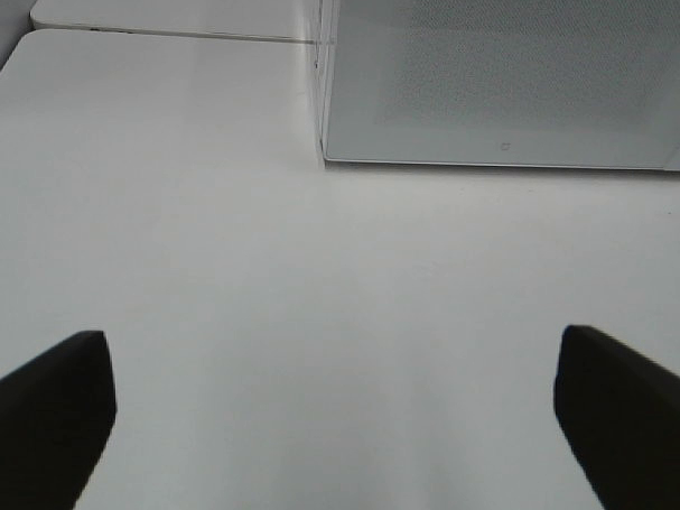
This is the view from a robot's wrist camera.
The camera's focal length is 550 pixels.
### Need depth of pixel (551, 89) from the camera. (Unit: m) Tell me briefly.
The distance between the lens and pixel (551, 89) is 0.439 m.

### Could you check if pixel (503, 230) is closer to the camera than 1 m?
yes

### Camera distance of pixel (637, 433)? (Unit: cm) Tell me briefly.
The camera is separated from pixel (637, 433) by 9.6 cm.

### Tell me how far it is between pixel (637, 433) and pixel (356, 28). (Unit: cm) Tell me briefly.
The Euclidean distance from pixel (637, 433) to pixel (356, 28) measures 35.0 cm.

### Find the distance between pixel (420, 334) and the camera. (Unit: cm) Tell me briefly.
Pixel (420, 334) lies at roughly 40.9 cm from the camera.

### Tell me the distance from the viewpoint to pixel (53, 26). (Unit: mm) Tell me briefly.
From the lens, pixel (53, 26) is about 630 mm away.

